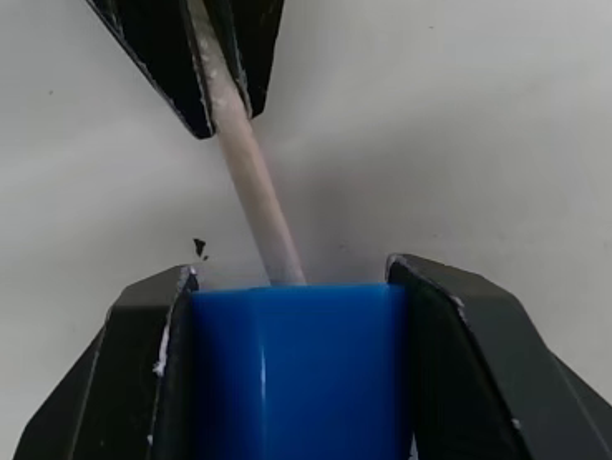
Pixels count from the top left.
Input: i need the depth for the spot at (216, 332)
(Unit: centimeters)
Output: The depth is 8.3 cm.
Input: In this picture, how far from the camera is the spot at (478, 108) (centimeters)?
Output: That's 10.8 cm.
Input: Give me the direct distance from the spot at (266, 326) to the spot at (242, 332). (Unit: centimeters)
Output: ~0.3 cm
